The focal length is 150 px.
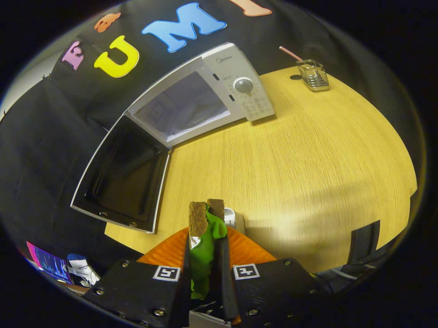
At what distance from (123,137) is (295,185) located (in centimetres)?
44.3

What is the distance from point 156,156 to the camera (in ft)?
1.51

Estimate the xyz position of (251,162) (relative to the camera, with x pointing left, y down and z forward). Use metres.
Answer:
(-0.073, -0.003, 0.333)

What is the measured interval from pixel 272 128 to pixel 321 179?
0.627 ft

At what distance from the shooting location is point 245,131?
0.40 meters

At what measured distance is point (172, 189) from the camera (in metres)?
0.42

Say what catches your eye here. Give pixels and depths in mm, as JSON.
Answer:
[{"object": "wooden desk", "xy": [312, 154], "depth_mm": 260}, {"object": "orange plate", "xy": [248, 250], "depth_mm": 89}, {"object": "white microwave", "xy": [203, 96], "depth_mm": 356}]

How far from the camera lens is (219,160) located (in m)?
0.39

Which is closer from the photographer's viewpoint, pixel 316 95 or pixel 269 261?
pixel 269 261

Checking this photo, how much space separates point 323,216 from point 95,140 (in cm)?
130.2

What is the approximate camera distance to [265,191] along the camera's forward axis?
0.27 meters

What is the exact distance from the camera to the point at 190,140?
512 millimetres

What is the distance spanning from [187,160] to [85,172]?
300mm

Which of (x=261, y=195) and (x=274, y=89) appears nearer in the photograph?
(x=261, y=195)

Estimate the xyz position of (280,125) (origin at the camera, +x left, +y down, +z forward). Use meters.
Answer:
(-0.157, -0.113, 0.347)

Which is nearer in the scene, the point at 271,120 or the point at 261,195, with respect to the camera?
the point at 261,195

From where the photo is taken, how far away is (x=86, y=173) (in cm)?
22.7

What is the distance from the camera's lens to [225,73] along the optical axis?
0.837ft
